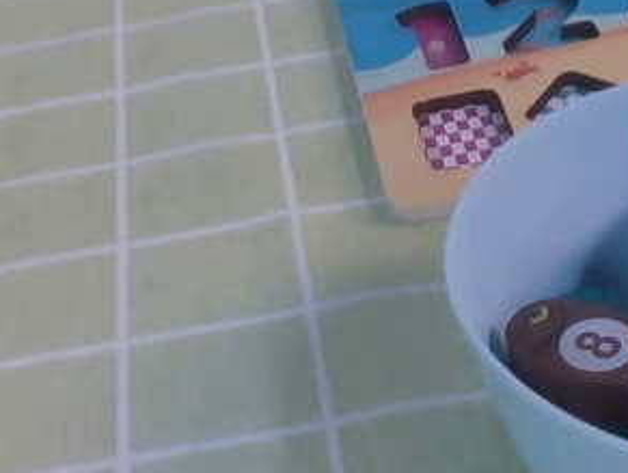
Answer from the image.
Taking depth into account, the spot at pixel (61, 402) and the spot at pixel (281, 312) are 0.066 meters apart.
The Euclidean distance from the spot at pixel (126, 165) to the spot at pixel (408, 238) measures 0.107 meters.
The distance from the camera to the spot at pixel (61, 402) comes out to 0.357 meters.
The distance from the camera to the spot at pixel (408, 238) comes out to 0.386 meters.
